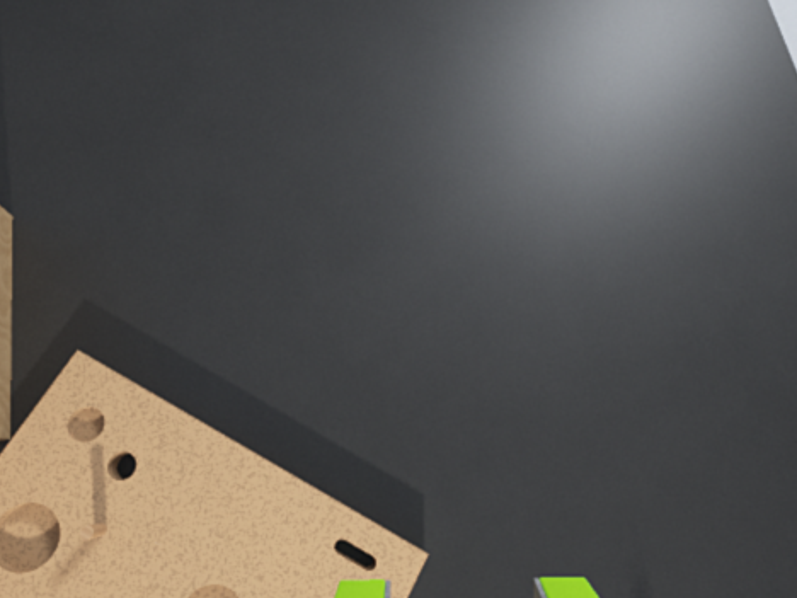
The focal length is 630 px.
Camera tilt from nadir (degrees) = 18
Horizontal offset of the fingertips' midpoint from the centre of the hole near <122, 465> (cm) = 12
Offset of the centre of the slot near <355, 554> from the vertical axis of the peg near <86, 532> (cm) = 10
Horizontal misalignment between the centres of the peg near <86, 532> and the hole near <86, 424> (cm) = 4
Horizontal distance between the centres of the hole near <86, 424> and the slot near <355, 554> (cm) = 13
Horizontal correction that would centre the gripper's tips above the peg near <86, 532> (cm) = 12
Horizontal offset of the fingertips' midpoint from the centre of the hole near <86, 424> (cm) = 14
